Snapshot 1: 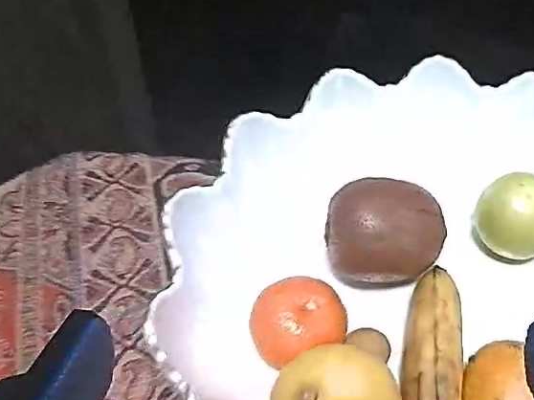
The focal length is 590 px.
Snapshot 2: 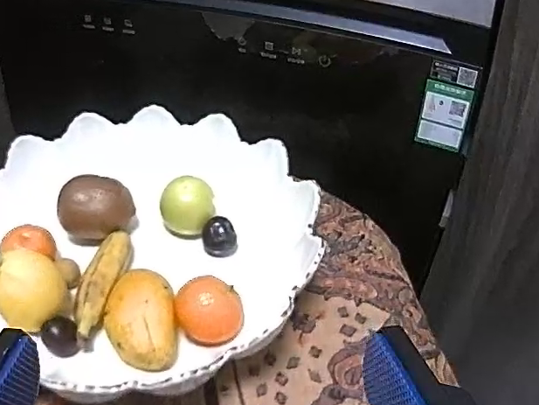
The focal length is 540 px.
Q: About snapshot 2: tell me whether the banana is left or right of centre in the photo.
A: Left
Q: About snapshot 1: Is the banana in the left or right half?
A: Right
